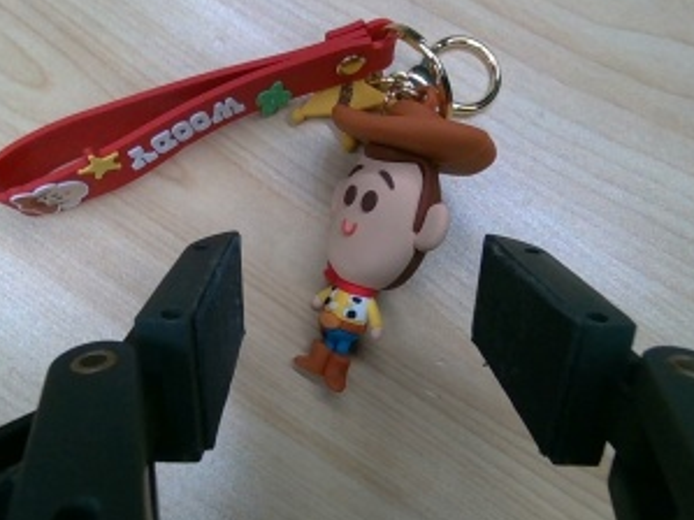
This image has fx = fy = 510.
Estimate, in the real 3D scene, the distance from the surface at x=572, y=363 to the surface at x=393, y=291. -> 6.8 cm.
How far from the camera would you say the surface at x=205, y=184 is? -> 13.7 cm.
For this image, determine the depth of the surface at x=393, y=291. -> 13.9 cm.
Need to know the nearer one: the surface at x=572, y=363 or the surface at x=12, y=75. -> The surface at x=572, y=363.
distance from camera to the surface at x=514, y=191? -> 14.6 cm.
What distance is the surface at x=254, y=414 from the camera at? -> 13.2 cm.
Find the distance between the surface at x=19, y=10 and the surface at x=12, y=75. -> 1.9 cm.
